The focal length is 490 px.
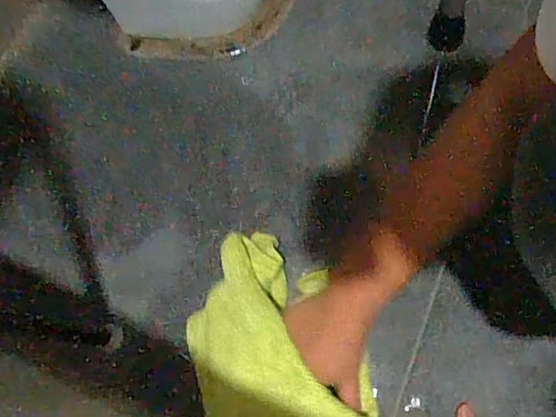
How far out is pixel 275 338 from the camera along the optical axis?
0.438 m

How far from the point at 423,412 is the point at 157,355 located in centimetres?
26.1

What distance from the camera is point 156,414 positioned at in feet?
1.544

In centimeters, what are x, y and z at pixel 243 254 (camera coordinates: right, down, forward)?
(-3.1, 4.6, 49.2)

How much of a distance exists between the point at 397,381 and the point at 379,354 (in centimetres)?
3.0

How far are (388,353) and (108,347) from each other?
267 mm

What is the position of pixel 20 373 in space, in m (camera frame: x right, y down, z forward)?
(-0.217, 0.143, 0.468)

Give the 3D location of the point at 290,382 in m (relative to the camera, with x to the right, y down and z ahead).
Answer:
(0.013, 0.148, 0.423)

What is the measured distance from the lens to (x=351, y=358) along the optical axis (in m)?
0.410

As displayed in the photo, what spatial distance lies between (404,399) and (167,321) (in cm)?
24.8

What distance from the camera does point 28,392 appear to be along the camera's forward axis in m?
0.461

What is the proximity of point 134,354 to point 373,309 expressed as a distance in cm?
24.6

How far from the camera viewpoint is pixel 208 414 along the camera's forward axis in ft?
1.544

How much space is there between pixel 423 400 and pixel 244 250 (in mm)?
224

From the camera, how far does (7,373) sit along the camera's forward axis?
464 millimetres

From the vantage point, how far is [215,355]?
46.9 cm

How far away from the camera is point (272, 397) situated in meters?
0.436

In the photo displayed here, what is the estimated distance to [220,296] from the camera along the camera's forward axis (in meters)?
0.489
